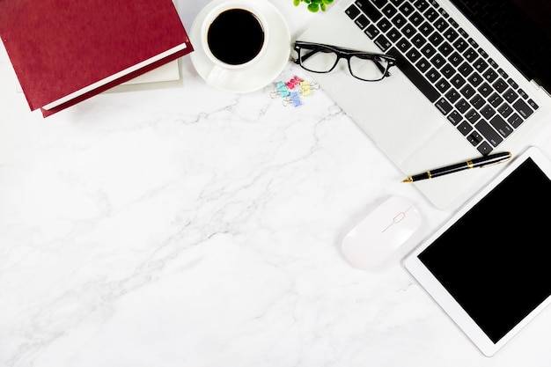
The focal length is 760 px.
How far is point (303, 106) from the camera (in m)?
0.97
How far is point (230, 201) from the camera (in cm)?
97.9
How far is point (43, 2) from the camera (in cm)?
88.3
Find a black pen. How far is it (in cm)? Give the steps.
Pixel: (461, 166)
Edge pixels: (402, 181), (511, 155)
Size in pixels = sqrt((511 - 402)**2 + (181 - 155)**2) = 112 px
Real size ~ 13.9 cm
Distance from the camera = focal length * real size / size in pixels = 760 * 13.9 / 112 = 94.3 cm
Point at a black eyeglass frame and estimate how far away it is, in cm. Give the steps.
Pixel: (343, 55)
Edge pixels: (293, 48), (395, 64)
Size in pixels = sqrt((395 - 293)**2 + (64 - 48)**2) = 103 px
Real size ~ 12.8 cm
Distance from the camera = focal length * real size / size in pixels = 760 * 12.8 / 103 = 94.4 cm
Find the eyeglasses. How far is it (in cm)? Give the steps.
Pixel: (335, 54)
Edge pixels: (295, 51), (394, 64)
Size in pixels = sqrt((394 - 295)**2 + (64 - 51)**2) = 100 px
Real size ~ 12.6 cm
Distance from the camera = focal length * real size / size in pixels = 760 * 12.6 / 100 = 95.8 cm
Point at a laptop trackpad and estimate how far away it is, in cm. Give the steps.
Pixel: (386, 110)
Edge pixels: (316, 75), (430, 135)
Size in pixels = sqrt((430 - 316)**2 + (135 - 75)**2) = 129 px
Real size ~ 16.3 cm
Distance from the camera = focal length * real size / size in pixels = 760 * 16.3 / 129 = 96.0 cm
